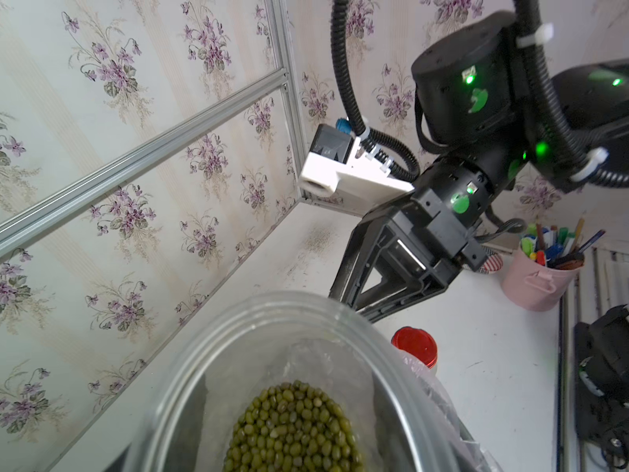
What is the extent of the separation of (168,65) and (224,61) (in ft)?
0.477

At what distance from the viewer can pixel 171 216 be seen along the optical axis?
59.8 cm

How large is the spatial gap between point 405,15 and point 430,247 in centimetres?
60.9

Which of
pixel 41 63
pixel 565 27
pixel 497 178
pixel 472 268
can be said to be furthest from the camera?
pixel 565 27

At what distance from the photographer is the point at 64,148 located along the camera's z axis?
1.334 ft

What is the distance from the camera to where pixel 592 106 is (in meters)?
0.174

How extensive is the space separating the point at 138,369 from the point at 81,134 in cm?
49.5

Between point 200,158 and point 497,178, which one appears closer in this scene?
point 497,178

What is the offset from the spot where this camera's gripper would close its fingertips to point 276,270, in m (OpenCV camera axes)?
(-0.103, 0.042, 0.648)

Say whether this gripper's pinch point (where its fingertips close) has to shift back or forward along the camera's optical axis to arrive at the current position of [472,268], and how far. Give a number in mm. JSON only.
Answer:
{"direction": "forward", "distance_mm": 91}

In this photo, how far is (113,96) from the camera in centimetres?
45.1

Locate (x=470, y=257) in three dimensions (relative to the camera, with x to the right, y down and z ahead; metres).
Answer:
(0.100, 0.013, 0.183)

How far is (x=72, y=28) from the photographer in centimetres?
38.4

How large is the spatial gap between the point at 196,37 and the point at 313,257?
1.854ft

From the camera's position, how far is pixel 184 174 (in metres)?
0.603

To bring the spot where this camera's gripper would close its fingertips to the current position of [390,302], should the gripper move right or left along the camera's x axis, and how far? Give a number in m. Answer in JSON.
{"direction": "right", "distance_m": 0.064}

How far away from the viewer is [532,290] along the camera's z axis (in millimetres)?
547

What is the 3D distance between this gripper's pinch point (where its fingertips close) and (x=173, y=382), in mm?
43

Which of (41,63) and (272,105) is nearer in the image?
(41,63)

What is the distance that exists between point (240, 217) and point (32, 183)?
0.455 m

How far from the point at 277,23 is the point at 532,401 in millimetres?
928

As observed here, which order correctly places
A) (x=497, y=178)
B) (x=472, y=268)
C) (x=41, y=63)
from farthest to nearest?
1. (x=41, y=63)
2. (x=497, y=178)
3. (x=472, y=268)

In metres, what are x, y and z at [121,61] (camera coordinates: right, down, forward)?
(-0.353, -0.298, 0.449)

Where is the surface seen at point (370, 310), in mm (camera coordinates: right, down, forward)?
(41, 52, 204)

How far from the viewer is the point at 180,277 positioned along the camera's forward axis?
64.8cm

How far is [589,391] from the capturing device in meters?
0.461

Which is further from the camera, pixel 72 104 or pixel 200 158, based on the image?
pixel 200 158
